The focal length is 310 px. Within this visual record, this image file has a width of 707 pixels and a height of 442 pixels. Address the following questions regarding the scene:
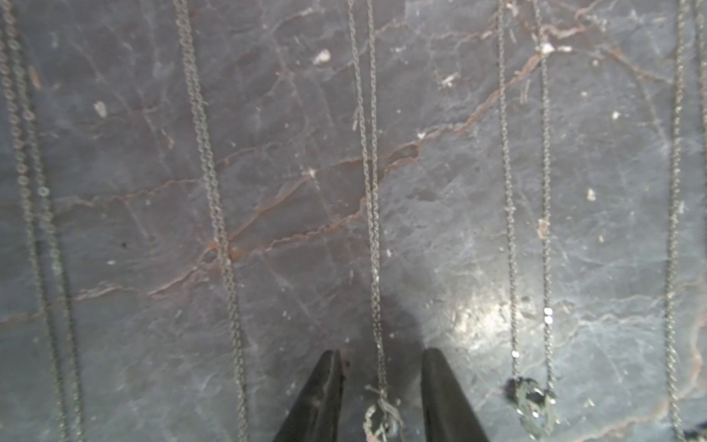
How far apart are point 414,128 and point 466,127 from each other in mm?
17

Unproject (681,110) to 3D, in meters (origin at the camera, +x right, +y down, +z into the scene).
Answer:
(0.110, -0.034, 0.091)

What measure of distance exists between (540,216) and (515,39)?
0.054 meters

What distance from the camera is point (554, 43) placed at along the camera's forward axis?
3.57 inches

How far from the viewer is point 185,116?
0.323 ft

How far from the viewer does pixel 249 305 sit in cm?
10.5

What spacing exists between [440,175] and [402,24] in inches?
1.83

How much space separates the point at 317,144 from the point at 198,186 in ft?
0.131

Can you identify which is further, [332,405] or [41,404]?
[41,404]

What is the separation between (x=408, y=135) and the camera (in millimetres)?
96

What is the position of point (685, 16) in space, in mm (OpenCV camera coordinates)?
(109, -63, 88)

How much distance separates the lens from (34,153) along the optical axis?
102 millimetres

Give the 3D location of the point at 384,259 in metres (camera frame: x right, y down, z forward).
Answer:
(0.011, 0.012, 0.101)

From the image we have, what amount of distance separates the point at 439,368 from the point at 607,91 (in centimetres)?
9.8

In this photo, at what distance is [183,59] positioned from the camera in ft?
0.316

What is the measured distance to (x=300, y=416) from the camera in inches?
2.84

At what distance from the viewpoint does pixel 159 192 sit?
0.333ft

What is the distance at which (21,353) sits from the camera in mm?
109

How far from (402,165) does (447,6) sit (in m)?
0.049
